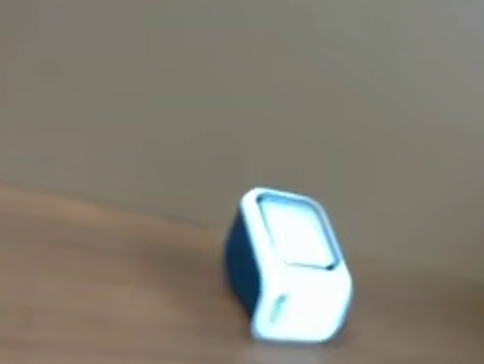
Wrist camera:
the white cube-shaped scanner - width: 0.107 meters
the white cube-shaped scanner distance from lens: 0.534 meters
